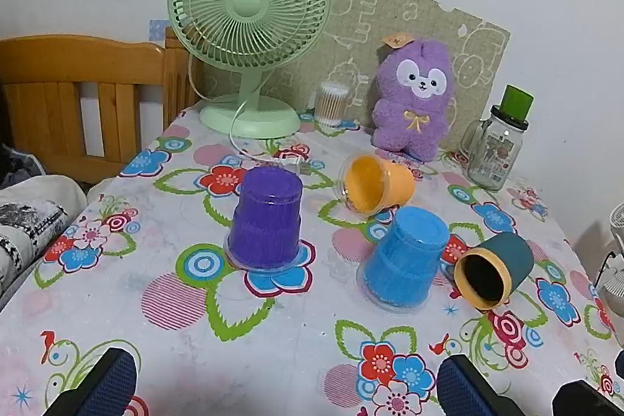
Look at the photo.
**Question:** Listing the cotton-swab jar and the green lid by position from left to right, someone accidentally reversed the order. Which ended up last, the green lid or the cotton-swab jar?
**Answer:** the cotton-swab jar

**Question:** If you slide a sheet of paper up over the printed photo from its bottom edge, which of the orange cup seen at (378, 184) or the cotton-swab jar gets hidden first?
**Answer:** the orange cup

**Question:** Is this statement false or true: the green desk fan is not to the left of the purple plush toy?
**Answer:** false

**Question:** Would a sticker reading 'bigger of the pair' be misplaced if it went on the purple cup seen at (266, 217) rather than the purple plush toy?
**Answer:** yes

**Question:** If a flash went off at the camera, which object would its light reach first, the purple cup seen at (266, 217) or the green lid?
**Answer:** the purple cup

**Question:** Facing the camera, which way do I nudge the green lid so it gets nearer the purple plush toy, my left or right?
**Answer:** right

